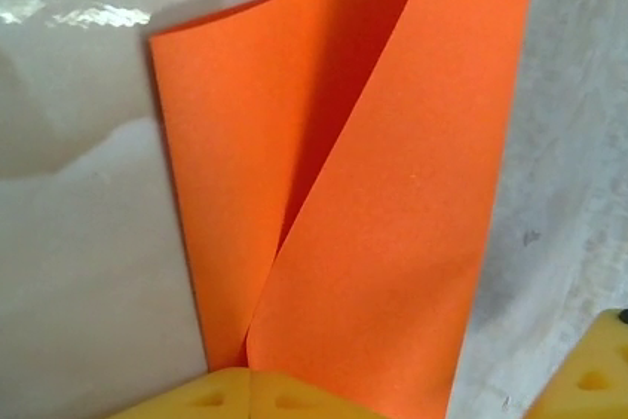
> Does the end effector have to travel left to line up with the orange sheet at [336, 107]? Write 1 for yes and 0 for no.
0
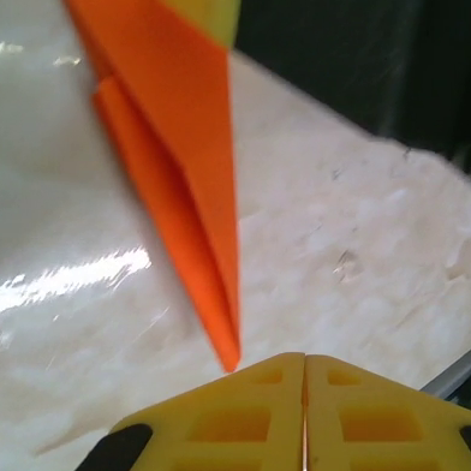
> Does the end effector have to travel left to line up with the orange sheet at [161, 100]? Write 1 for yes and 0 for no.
1
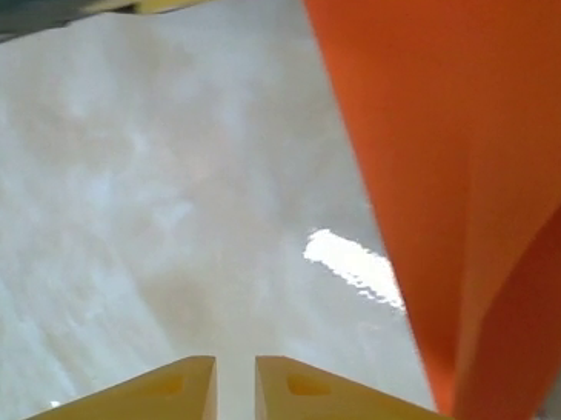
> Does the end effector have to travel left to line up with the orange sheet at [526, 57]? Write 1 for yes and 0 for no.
0
